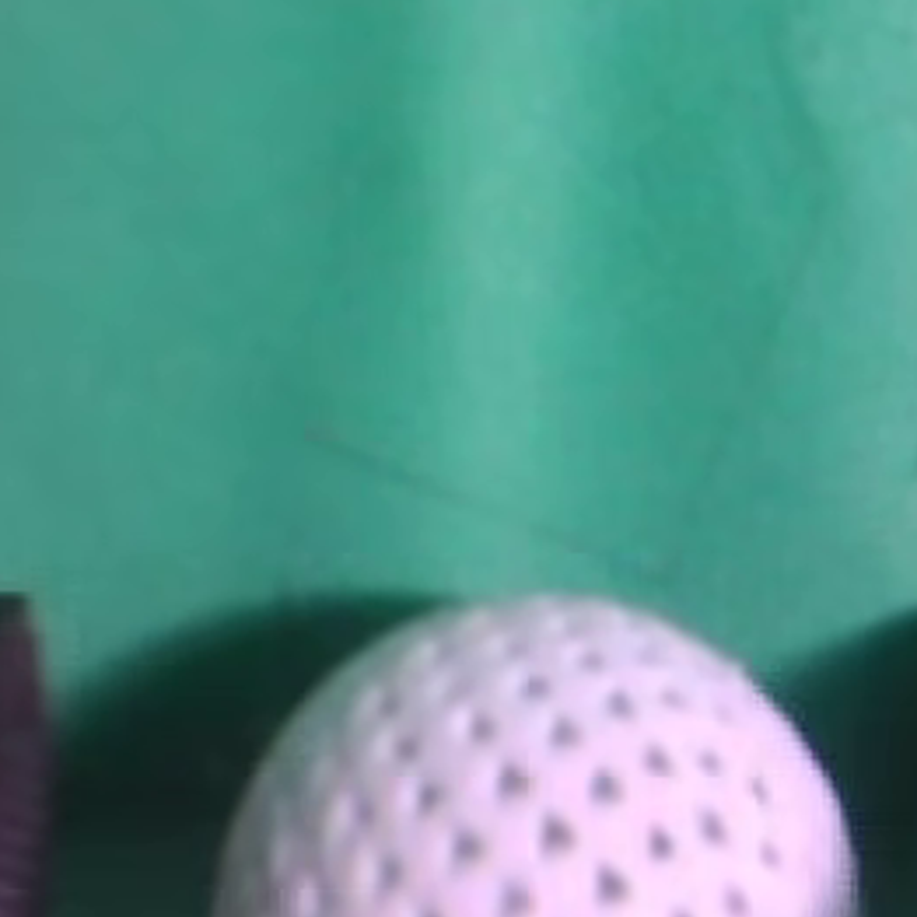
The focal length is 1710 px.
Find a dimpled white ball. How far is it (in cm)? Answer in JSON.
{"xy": [537, 862], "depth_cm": 9.6}
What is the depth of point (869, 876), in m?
0.133
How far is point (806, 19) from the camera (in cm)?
13.3
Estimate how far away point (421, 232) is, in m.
0.132
